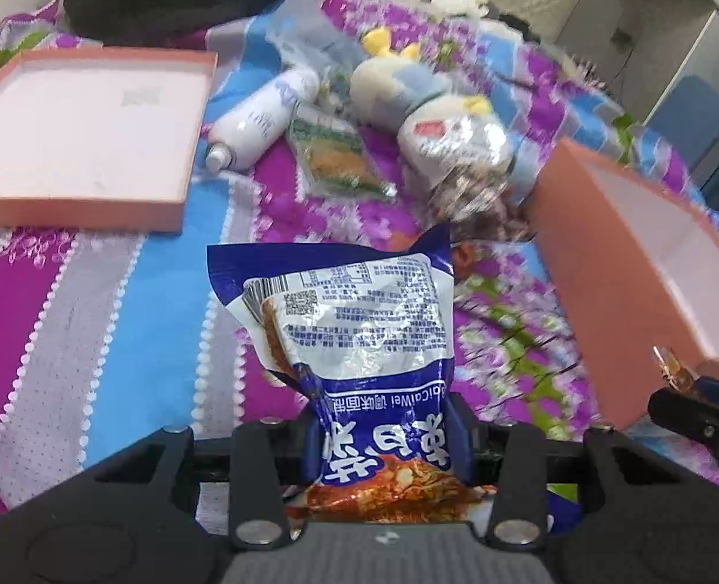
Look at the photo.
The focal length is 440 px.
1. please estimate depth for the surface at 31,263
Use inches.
approximately 10.3in
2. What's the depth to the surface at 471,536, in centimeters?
approximately 5.7cm
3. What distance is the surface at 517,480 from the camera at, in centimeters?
approximately 7.4cm
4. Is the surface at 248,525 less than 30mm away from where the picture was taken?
no
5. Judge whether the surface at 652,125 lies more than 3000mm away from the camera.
no
